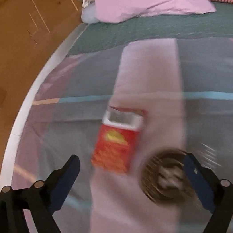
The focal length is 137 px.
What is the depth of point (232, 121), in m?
0.171
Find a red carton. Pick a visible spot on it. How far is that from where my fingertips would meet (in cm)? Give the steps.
Where the fingertips would meet: pixel (134, 155), depth: about 12.9 cm
Red carton: pixel (117, 142), depth: about 18.2 cm
Forward = object depth - fingertip depth = 18.2 - 12.9 = 5.3 cm
Right of the fingertips: about -2.3 cm
Down from the fingertips: about -0.3 cm
Straight-line distance = sqrt(forward^2 + right^2 + down^2) = sqrt(5.3^2 + (-2.3)^2 + (-0.3)^2) = 5.8 cm
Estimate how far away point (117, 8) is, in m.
0.400
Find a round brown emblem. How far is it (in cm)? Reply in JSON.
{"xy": [166, 178], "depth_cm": 16.7}
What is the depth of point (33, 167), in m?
0.236
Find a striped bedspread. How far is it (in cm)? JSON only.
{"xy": [148, 74], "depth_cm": 26.0}
